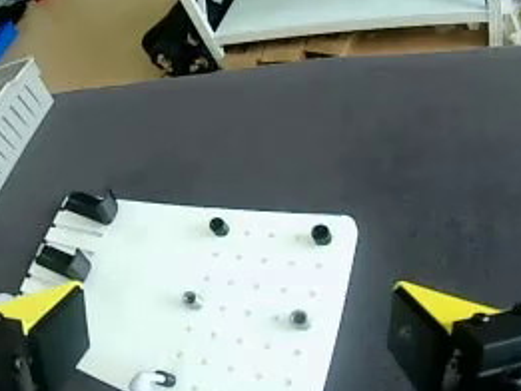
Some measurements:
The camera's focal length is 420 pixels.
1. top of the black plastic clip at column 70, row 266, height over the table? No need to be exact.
around 0.04 m
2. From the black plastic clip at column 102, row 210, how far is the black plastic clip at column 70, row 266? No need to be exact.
around 0.06 m
